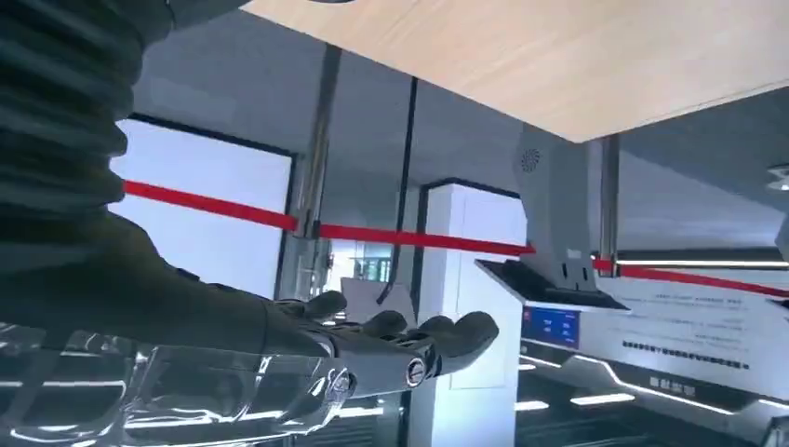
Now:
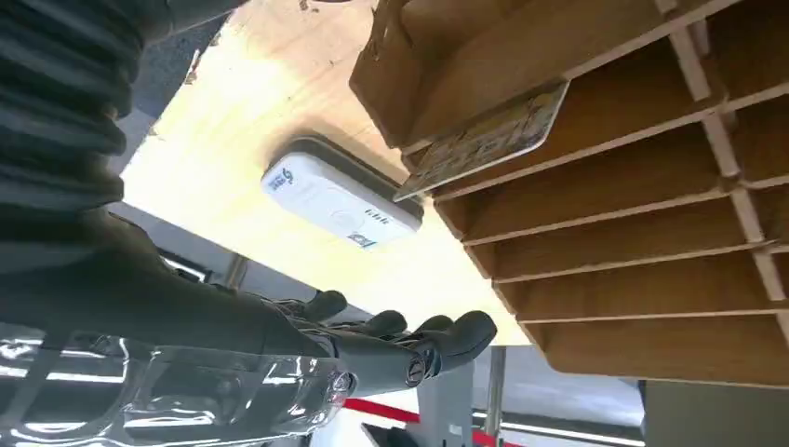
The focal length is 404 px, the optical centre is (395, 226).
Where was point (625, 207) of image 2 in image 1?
out of view
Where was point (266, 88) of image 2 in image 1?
out of view
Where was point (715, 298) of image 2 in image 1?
out of view
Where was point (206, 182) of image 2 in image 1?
out of view
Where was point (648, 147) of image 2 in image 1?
out of view
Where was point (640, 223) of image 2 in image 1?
out of view
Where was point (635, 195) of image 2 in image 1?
out of view
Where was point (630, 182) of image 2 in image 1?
out of view
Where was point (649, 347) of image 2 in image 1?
out of view
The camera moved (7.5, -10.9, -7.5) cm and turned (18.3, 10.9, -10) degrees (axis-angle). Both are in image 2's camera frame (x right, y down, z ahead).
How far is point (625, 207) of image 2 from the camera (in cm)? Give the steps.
In image 1: out of view, so can't triangulate
Depth by eye ≈ 13.5 cm
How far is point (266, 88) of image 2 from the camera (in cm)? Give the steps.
In image 1: out of view, so can't triangulate
Depth by eye ≈ 26.6 cm
